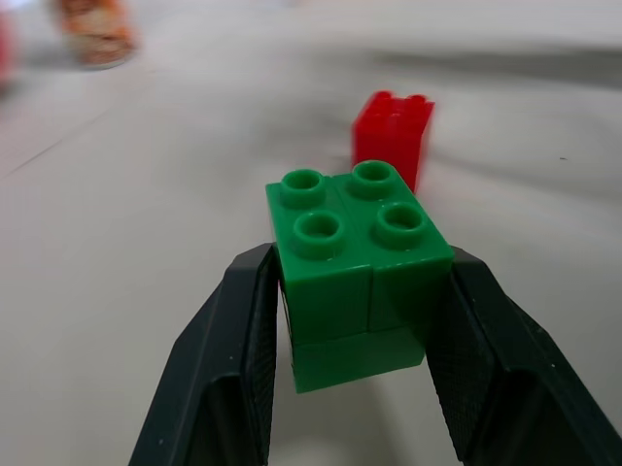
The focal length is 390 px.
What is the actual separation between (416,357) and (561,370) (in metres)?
0.037

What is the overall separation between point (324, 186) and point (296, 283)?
29 millimetres

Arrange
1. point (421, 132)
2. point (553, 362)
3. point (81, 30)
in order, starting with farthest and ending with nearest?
1. point (81, 30)
2. point (421, 132)
3. point (553, 362)

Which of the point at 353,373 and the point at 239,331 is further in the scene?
the point at 353,373

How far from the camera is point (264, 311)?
74mm

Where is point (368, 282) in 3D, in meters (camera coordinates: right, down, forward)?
(0.011, 0.009, 0.076)

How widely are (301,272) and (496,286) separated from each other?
36 mm

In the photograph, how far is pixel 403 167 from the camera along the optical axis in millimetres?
173

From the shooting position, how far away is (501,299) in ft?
0.223

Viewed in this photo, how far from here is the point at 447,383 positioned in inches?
3.01

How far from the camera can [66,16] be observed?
0.304 m

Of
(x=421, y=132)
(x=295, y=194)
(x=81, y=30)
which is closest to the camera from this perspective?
(x=295, y=194)

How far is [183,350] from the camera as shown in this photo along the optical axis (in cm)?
6.4

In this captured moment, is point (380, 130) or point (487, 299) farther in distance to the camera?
point (380, 130)

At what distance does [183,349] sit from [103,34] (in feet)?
1.141

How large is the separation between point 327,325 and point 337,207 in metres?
0.027

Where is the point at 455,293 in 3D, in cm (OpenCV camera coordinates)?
(2.7, 1.1, 7.2)

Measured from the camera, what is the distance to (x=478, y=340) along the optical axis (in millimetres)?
63

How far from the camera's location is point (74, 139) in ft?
0.821

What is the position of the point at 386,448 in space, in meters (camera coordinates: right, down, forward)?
(0.019, 0.053, 0.094)

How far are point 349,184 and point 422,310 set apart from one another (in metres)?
0.035

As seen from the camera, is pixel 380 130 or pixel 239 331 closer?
pixel 239 331

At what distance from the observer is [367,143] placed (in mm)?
170
